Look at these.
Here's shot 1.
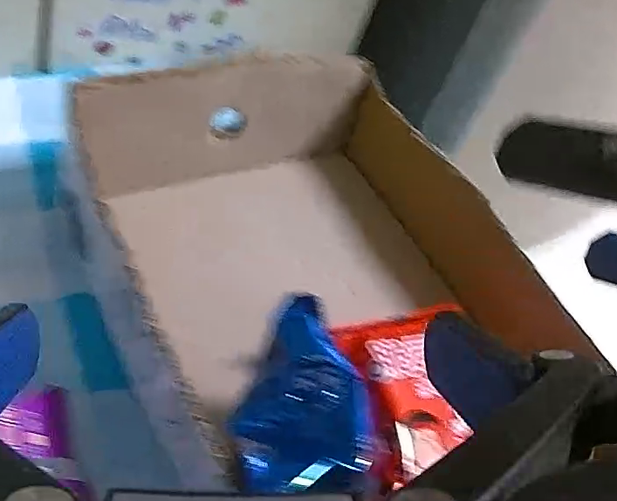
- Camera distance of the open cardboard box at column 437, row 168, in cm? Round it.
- 37 cm
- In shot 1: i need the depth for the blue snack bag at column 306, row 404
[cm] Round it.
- 21 cm
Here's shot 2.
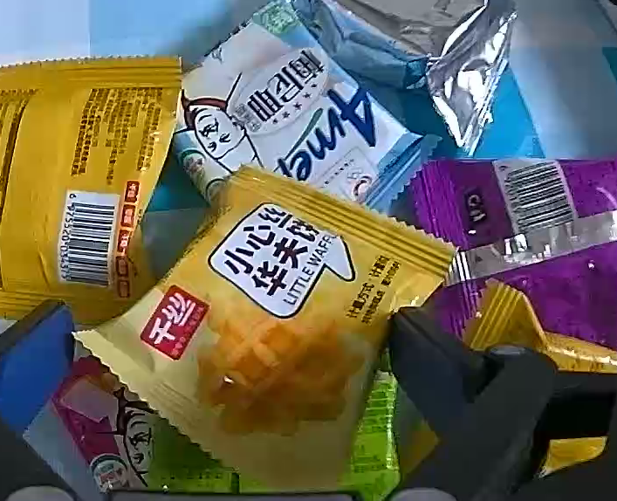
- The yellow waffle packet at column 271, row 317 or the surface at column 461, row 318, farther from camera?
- the surface at column 461, row 318
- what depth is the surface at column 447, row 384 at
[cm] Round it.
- 11 cm
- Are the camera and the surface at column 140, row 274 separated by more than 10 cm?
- yes
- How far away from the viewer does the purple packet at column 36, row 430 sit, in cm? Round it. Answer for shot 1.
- 23 cm
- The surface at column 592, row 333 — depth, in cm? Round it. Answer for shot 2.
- 18 cm
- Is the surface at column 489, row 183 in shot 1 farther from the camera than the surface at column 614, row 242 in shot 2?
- yes
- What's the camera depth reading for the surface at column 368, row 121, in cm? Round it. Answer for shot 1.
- 40 cm
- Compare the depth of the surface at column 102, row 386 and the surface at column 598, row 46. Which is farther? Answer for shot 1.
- the surface at column 598, row 46
